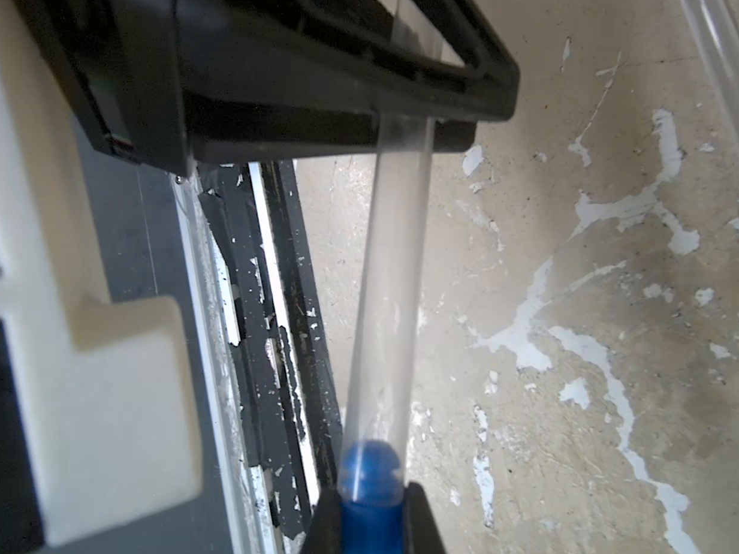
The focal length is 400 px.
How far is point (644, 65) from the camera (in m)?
0.21
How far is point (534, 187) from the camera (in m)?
0.24
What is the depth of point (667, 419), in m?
0.21
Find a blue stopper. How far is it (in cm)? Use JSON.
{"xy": [369, 470], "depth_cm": 8.6}
